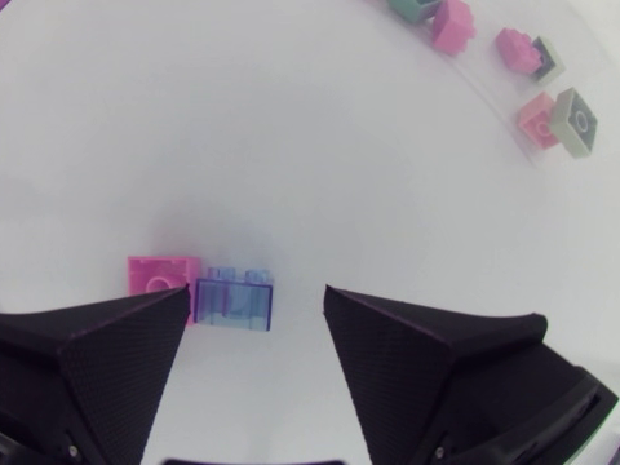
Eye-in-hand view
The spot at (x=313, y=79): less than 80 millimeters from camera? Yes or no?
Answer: no
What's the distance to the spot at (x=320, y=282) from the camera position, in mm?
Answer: 144
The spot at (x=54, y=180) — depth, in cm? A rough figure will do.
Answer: 13
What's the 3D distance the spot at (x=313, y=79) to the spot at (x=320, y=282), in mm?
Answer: 113
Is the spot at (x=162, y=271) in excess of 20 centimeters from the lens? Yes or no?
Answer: no
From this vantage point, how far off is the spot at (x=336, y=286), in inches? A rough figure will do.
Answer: 6
